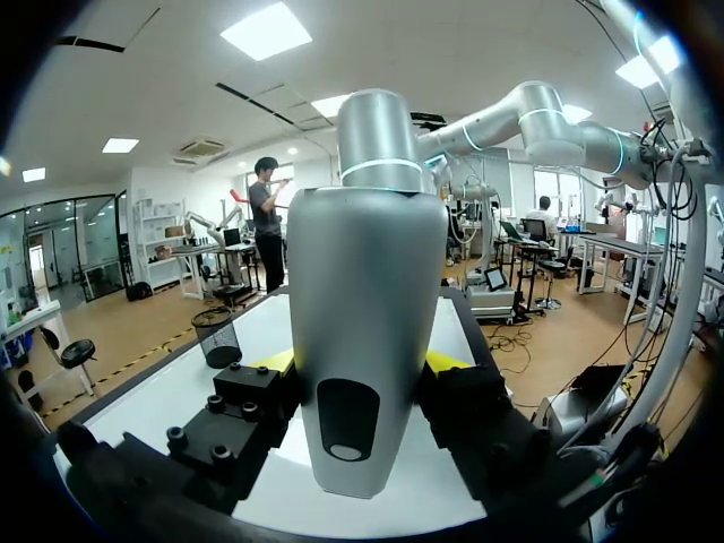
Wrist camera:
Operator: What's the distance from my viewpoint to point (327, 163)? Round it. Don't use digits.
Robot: five hundred twenty-eight centimetres
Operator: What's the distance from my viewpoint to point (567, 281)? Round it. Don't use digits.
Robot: two hundred seventy centimetres
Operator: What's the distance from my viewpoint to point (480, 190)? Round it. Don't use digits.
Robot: one hundred eighty-three centimetres
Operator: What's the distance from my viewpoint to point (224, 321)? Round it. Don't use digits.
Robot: thirty-eight centimetres
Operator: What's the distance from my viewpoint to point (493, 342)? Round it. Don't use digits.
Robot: one hundred sixty-four centimetres
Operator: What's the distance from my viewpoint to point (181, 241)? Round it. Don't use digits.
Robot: four hundred twenty-three centimetres
